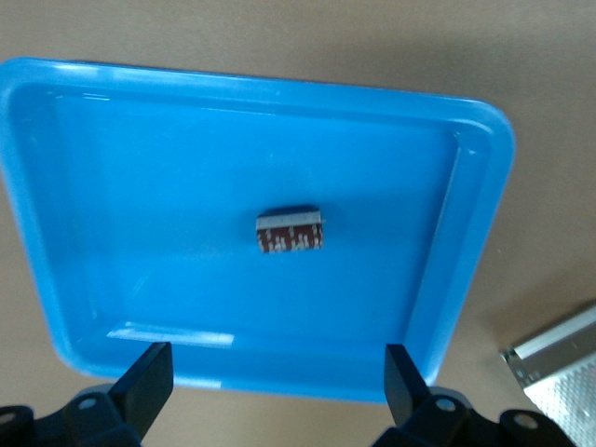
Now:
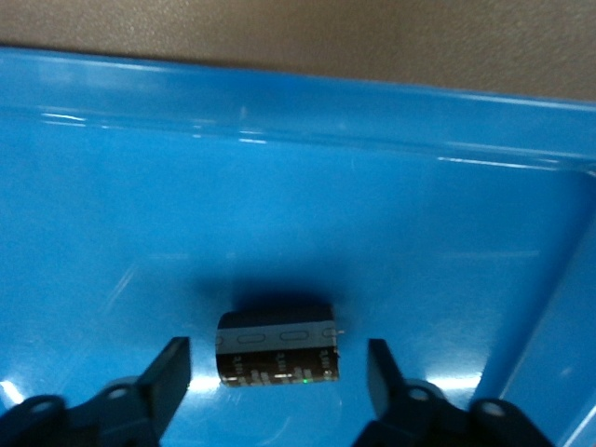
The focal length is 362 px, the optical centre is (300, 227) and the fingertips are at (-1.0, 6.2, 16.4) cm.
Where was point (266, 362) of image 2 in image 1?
[283, 233]
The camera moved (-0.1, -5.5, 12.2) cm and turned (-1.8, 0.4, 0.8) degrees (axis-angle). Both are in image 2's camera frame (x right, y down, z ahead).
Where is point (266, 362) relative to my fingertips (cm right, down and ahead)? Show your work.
In image 1: (283, 233)
Lens distortion: small
Without the rotation = (283, 233) rotated by (1.8, -0.4, -0.8) degrees = (280, 222)
Disparity in y = 222 - 362 = -140 px
Pixels from centre = 222 - 227 = -5 px
Depth = (focal length * move down - pixels from centre * move ahead) / disparity = (362 * (-5.5) - (-5) * 12.2) / (-140) = (-1991 - (-61)) / (-140) = -1930 / (-140) = 13.8 cm
Right of the camera = (x - centre x) * depth / focal length = (266 - 300) * 13.8 / 362 = -1.3 cm
Down from the camera = (y - centre y) * depth / focal length = (362 - 227) * 13.8 / 362 = 5.1 cm
Offset = (right, down, depth) - fingertips = (-1.3, 5.1, 13.8) - (-1.0, 6.2, 16.4) = (-0.3, -1.1, -2.6) cm
Would closing now pinch that exact spot? maybe
